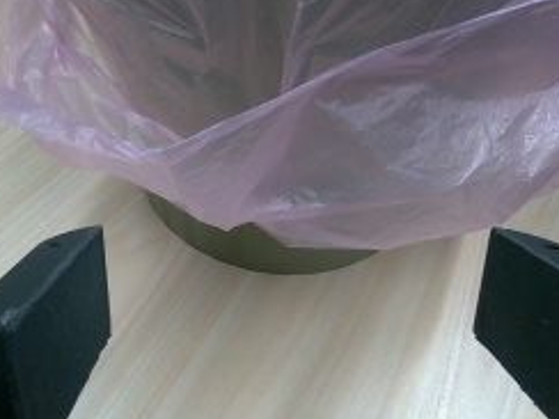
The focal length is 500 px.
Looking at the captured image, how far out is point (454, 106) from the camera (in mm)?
166

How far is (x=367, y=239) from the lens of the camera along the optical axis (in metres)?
0.18

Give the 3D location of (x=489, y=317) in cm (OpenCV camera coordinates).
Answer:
(4.2, 2.2, 10.2)

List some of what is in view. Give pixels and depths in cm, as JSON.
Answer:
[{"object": "draped bag", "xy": [360, 120], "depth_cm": 15.7}]

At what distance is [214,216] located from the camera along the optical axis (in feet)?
0.57

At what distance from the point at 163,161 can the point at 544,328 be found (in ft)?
0.39

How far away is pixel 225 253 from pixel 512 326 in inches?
6.64

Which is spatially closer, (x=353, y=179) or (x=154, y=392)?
(x=353, y=179)

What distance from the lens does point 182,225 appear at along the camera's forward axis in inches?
9.85

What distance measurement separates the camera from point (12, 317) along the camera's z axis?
0.06 meters

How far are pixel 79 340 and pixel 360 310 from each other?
17.8cm

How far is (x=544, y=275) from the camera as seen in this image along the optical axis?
0.09m

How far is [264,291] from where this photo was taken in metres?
0.24

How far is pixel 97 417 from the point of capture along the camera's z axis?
0.637 ft

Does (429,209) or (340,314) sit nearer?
(429,209)

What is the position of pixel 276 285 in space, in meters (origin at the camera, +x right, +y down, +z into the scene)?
(-0.002, 0.038, 0.246)

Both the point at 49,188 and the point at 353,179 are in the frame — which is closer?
the point at 353,179

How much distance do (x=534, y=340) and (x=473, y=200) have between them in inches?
3.79
